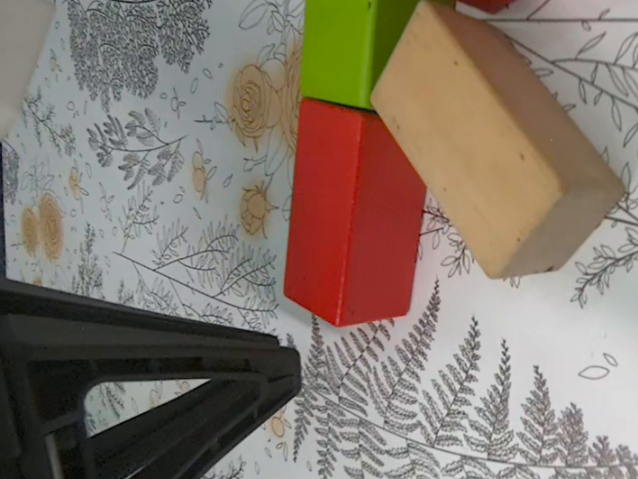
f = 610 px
(1) So how far away from us is the point at 608,12 in this picture?
A: 14cm
B: 24cm
C: 43cm
Solution: A: 14cm
(2) closer one? the point at 94,56 / the point at 145,357
A: the point at 94,56
B: the point at 145,357
Solution: B: the point at 145,357
(3) how far away is the point at 630,165 from the camera in this shot
A: 13cm
B: 22cm
Solution: A: 13cm
(4) What's the range from the camera to the point at 385,178?
A: 18cm
B: 28cm
C: 44cm
Solution: A: 18cm
